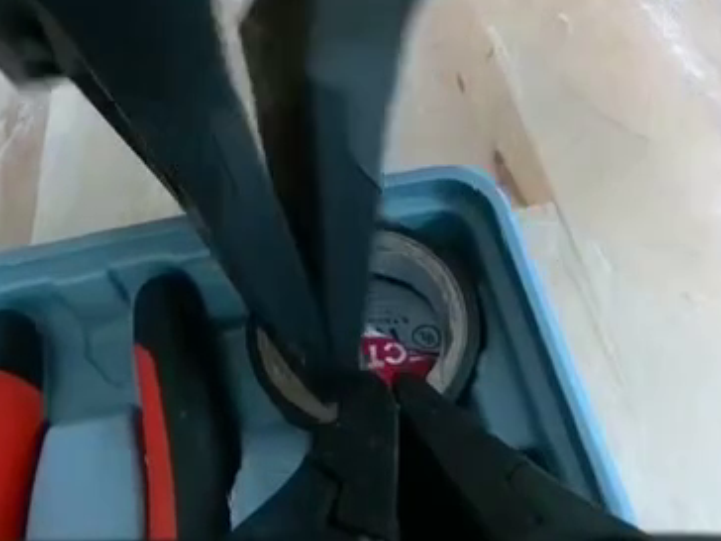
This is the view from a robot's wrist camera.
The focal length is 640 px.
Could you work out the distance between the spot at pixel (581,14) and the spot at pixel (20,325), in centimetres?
16.5
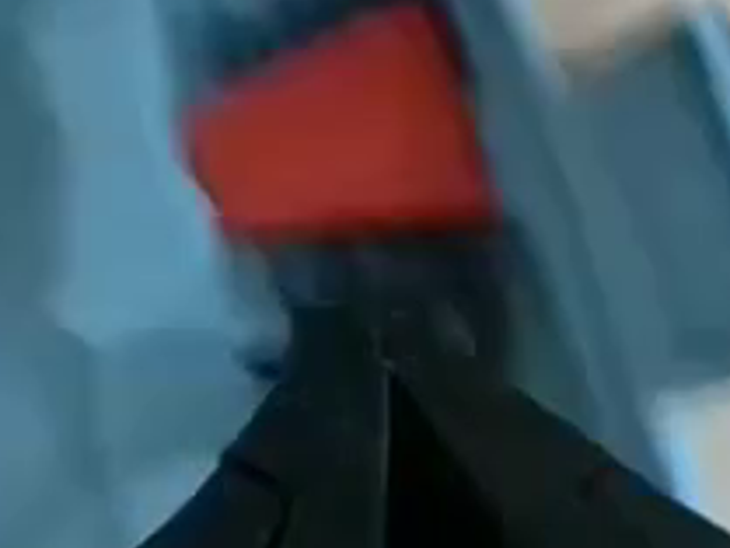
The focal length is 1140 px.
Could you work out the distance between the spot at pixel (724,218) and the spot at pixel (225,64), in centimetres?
6.4
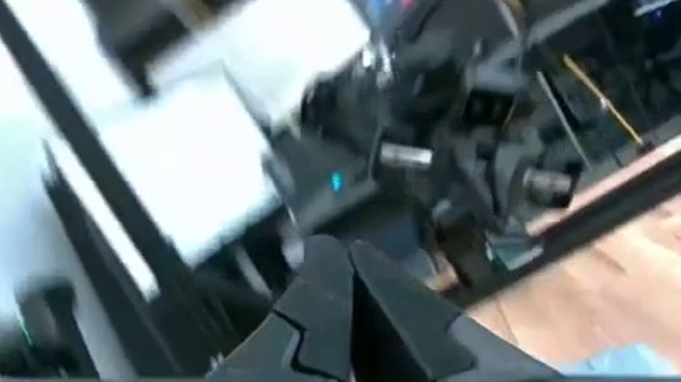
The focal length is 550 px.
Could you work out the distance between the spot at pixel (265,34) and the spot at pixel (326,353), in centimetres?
326.0
